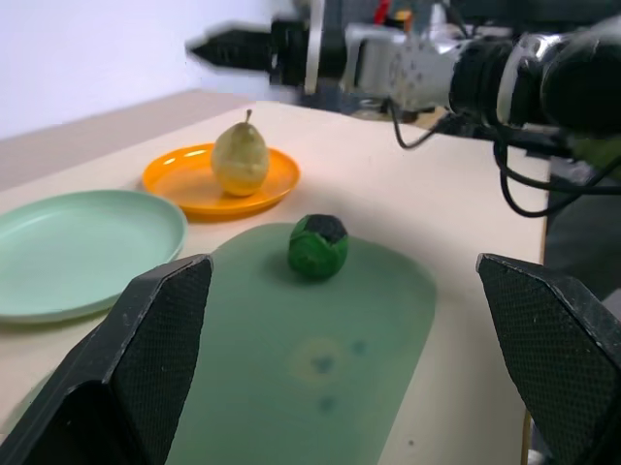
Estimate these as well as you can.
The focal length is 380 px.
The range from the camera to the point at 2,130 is 0.58 m.
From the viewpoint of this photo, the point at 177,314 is 0.08 m away.
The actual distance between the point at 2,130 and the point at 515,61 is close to 0.70 m.
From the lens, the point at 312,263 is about 0.32 m away.
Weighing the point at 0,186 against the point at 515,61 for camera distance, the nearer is the point at 515,61.
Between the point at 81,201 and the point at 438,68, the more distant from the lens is the point at 81,201.
